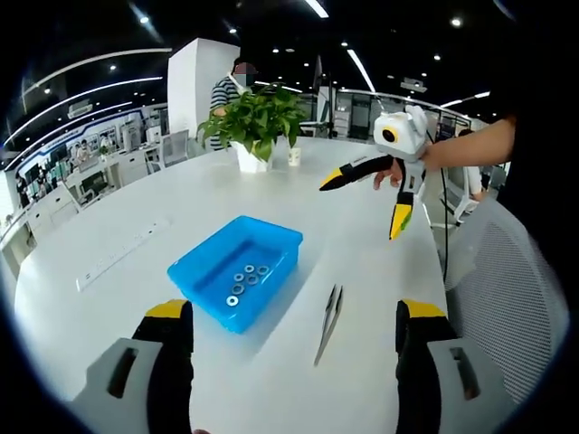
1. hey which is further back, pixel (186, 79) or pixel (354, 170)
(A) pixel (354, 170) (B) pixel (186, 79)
B
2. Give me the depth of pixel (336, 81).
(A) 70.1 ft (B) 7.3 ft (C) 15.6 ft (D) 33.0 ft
C
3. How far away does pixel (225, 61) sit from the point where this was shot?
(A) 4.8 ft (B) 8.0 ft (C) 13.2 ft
B
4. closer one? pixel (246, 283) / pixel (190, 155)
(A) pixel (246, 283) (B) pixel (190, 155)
A
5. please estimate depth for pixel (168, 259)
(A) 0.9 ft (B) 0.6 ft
A
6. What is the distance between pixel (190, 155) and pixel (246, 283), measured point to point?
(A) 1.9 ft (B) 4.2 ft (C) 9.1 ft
C
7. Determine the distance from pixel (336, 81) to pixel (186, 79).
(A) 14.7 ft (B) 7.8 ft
A
